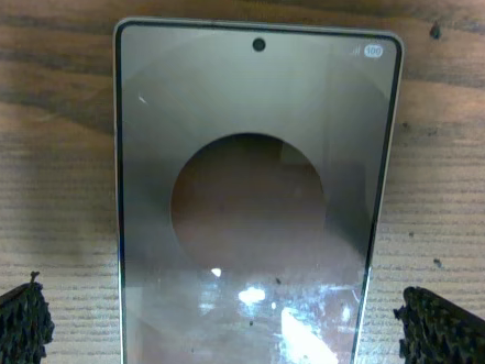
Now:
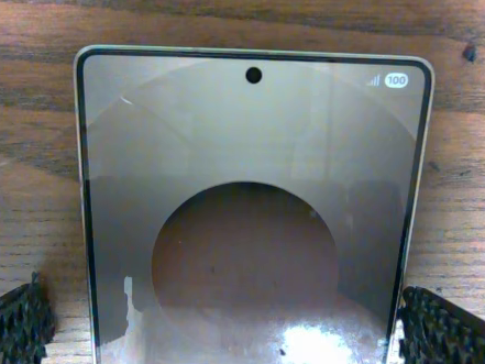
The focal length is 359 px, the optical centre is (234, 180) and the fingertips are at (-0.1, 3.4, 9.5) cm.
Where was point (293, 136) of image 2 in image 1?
[289, 96]
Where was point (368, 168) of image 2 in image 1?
[350, 125]
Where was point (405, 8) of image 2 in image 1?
out of view
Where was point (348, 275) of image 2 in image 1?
[334, 218]
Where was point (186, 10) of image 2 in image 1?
out of view
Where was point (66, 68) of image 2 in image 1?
[103, 38]
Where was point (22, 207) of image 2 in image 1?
[61, 156]
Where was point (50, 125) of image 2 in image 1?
[88, 86]
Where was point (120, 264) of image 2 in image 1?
[144, 207]
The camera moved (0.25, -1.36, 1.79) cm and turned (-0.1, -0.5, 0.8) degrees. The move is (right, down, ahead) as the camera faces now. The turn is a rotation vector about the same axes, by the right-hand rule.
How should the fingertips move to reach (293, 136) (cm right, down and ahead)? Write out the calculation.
In image 1: (289, 96)
Lens distortion: small
Corrected for the turn = (289, 96) rotated by (0.1, 0.5, -0.8) degrees = (291, 94)
Disparity in y = 94 - 136 = -42 px
Pixels from centre = 94 - 180 = -86 px
Depth = (focal length * move down - pixels from centre * move ahead) / disparity = (359 * (-1.36) - (-86) * 1.79) / (-42) = (-488.24 - (-153.94)) / (-42) = -334.3 / (-42) = 8.0 cm
Right of the camera = (x - centre x) * depth / focal length = (293 - 234) * 8.0 / 359 = 1.3 cm
Down from the camera = (y - centre y) * depth / focal length = (136 - 180) * 8.0 / 359 = -1.0 cm
Offset = (right, down, depth) - fingertips = (1.3, -1.0, 8.0) - (-0.1, 3.4, 9.5) = (1.4, -4.4, -1.5) cm
Between the fingers? no
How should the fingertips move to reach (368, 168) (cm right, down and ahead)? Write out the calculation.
In image 1: (350, 125)
Lens distortion: small
Corrected for the turn = (350, 125) rotated by (0.1, 0.5, -0.8) degrees = (353, 123)
Disparity in y = 123 - 168 = -45 px
Pixels from centre = 123 - 180 = -57 px
Depth = (focal length * move down - pixels from centre * move ahead) / disparity = (359 * (-1.36) - (-57) * 1.79) / (-45) = (-488.24 - (-102.03)) / (-45) = -386.21 / (-45) = 8.6 cm
Right of the camera = (x - centre x) * depth / focal length = (368 - 234) * 8.6 / 359 = 3.2 cm
Down from the camera = (y - centre y) * depth / focal length = (168 - 180) * 8.6 / 359 = -0.3 cm
Offset = (right, down, depth) - fingertips = (3.2, -0.3, 8.6) - (-0.1, 3.4, 9.5) = (3.3, -3.7, -0.9) cm
Between the fingers? no
